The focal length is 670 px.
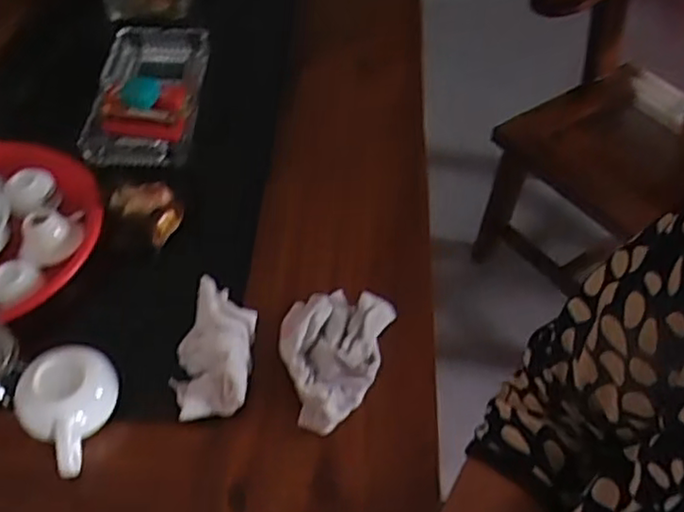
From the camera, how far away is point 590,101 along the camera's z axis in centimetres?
140.2

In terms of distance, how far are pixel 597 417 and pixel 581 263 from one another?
3.932 ft

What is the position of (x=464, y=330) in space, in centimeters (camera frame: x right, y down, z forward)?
(27.0, 16.5, 147.5)

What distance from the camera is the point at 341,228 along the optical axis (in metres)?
0.804

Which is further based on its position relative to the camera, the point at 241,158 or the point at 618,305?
the point at 241,158

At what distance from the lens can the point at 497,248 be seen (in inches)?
59.96

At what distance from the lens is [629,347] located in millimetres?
310

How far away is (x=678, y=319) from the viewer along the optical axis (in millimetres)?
275

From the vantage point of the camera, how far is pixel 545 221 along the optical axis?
1794 millimetres

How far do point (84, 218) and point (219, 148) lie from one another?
0.606 feet

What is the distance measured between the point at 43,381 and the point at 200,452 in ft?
0.449

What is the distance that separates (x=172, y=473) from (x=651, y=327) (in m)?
0.398

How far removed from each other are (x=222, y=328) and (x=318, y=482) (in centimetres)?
15.1

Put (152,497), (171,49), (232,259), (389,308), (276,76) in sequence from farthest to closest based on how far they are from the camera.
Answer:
(276,76) > (171,49) > (232,259) > (389,308) > (152,497)

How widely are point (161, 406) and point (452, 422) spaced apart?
0.807 m

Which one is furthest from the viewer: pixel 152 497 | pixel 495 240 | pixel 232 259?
pixel 495 240

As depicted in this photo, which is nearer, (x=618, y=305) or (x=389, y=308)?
(x=618, y=305)

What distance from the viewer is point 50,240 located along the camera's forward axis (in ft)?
2.177

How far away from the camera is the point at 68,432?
53.7 centimetres

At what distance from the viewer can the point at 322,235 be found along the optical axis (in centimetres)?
80.3

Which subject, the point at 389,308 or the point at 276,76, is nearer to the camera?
the point at 389,308

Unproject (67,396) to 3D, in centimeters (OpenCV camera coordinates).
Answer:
(-21.7, 11.2, 53.1)

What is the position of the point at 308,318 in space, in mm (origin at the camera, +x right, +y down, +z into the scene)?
(-30, 55, 593)
